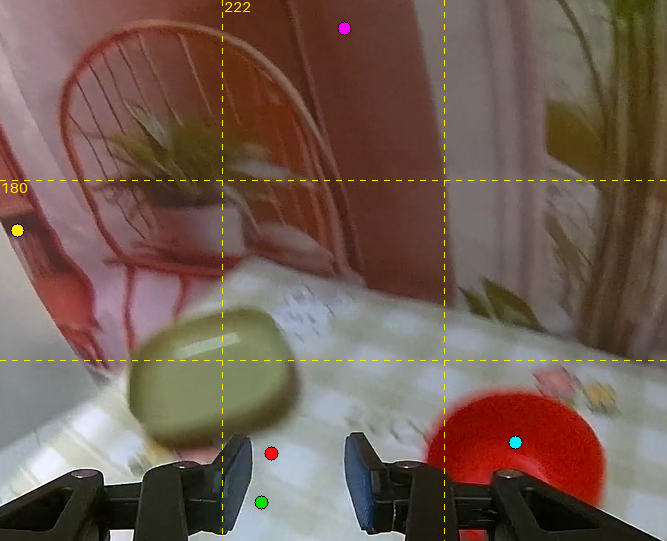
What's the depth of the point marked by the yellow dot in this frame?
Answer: Approximately 752 millimeters
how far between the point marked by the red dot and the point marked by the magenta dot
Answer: Approximately 349 millimeters
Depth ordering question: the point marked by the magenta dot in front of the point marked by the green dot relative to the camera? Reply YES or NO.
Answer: NO
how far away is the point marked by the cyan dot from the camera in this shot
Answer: Approximately 292 millimeters
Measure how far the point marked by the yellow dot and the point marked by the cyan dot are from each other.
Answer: Approximately 892 millimeters
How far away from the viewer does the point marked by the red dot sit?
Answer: Approximately 333 millimeters
